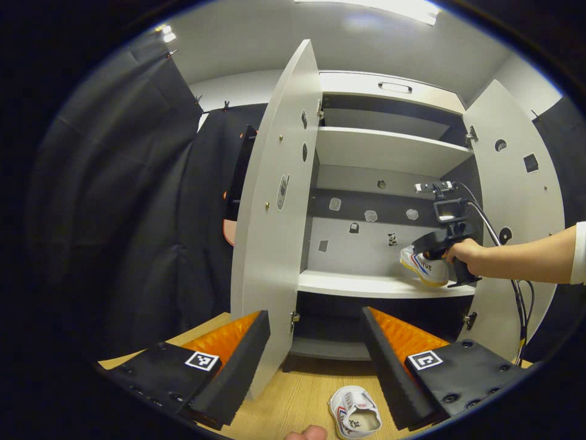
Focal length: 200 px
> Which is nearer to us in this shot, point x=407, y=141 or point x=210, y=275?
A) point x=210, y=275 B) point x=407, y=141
B
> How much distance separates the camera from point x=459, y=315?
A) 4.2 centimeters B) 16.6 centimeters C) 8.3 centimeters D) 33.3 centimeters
D
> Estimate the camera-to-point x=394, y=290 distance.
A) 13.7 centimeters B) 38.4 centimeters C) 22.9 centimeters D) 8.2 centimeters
B
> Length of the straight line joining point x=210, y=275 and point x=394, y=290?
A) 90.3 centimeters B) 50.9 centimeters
A
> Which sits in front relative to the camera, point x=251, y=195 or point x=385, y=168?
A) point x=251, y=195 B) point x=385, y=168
A
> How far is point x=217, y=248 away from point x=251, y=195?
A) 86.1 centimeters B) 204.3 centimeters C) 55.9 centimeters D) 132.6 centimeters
A
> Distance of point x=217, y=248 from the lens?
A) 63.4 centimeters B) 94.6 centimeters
B
